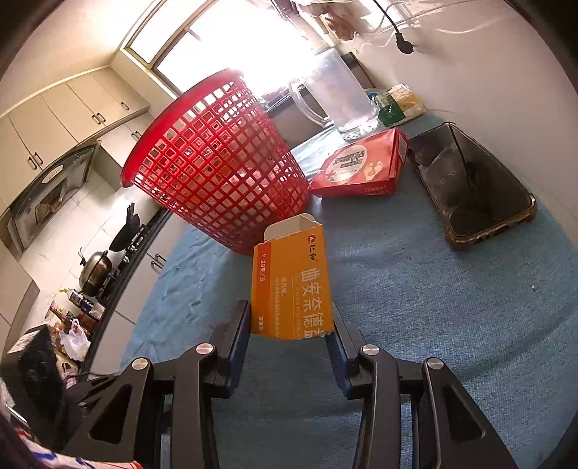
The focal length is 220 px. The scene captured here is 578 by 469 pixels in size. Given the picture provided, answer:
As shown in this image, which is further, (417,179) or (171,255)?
(171,255)

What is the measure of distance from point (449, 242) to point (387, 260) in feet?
0.158

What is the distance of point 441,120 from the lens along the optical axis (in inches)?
7.48

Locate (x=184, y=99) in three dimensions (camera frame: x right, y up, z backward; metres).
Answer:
(-0.086, 0.128, -0.144)

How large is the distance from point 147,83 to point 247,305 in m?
2.436

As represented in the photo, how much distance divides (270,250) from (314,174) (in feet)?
0.718

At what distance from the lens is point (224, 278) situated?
28.8 centimetres

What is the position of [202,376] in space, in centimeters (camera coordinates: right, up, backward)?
(-2.9, -4.5, -6.5)

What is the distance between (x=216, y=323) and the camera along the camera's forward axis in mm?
231

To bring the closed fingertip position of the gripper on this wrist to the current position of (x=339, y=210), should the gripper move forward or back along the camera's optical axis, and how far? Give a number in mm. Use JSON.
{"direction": "forward", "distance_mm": 91}

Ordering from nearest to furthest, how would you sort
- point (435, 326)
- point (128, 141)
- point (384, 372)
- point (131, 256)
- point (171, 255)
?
1. point (384, 372)
2. point (435, 326)
3. point (171, 255)
4. point (131, 256)
5. point (128, 141)

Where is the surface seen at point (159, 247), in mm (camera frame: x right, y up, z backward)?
(-742, 11, -1168)

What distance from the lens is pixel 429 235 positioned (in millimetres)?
132

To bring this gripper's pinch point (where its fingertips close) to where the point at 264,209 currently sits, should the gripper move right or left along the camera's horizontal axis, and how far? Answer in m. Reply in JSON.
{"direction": "left", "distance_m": 0.023}

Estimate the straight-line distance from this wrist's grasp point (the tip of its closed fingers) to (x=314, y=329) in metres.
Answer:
0.040

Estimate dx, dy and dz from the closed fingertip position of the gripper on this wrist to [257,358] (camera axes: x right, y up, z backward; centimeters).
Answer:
(-2.4, -5.2, -3.4)

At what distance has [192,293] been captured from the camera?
32.3 cm

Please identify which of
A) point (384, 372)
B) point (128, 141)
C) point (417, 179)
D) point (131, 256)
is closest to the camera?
point (384, 372)

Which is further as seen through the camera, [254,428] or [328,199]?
[328,199]

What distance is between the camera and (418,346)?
0.313ft

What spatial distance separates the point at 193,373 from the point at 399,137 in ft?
0.793

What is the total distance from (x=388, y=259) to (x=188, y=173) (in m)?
0.188

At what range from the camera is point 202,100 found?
0.154 m

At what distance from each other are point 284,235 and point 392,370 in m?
0.093

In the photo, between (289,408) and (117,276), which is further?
(117,276)

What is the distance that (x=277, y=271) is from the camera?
4.59 inches

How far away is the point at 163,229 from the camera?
1.227 meters
